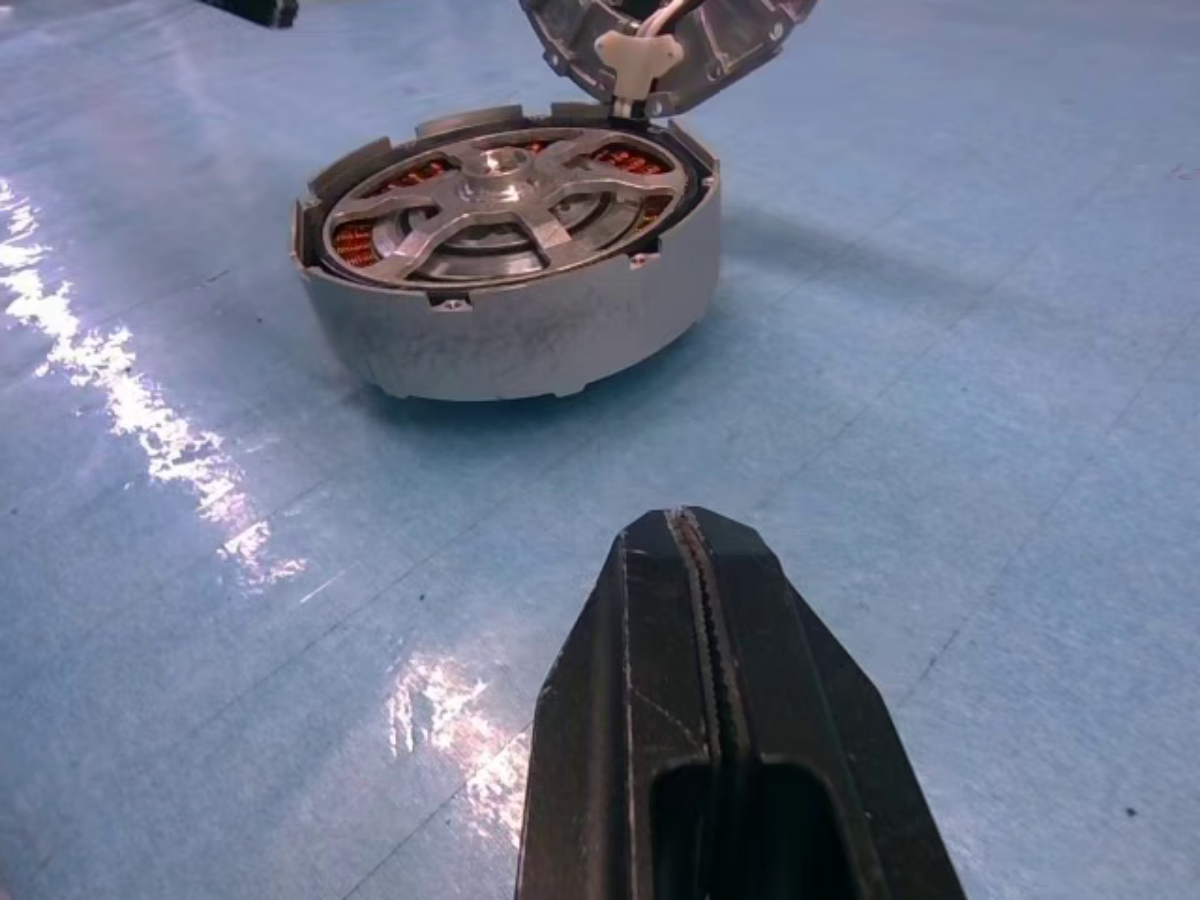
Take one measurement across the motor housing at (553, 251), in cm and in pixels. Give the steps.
Actual span: about 8.7 cm
Opposite edges: (297, 260), (719, 246)
Span in pixels = sqrt((719 - 297)^2 + (260 - 246)^2) = 422 px
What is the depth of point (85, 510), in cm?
15.7
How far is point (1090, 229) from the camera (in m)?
0.188
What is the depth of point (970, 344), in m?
0.161
